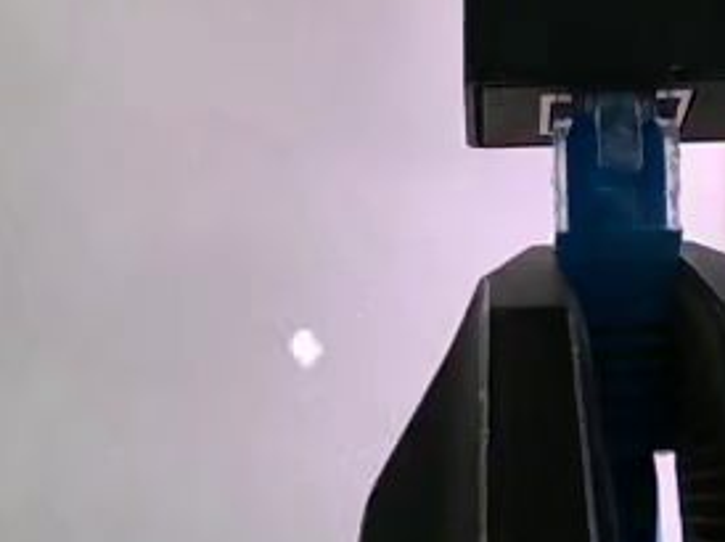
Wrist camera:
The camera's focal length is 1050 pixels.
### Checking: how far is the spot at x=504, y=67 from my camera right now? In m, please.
0.089 m

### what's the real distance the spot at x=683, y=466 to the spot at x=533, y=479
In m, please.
0.024 m

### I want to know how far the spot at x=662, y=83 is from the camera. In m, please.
0.087 m

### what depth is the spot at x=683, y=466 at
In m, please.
0.084 m

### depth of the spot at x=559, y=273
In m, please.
0.091 m

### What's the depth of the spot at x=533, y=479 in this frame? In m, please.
0.066 m

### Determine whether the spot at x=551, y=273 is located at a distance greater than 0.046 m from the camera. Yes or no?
Yes

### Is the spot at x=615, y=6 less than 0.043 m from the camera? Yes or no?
No

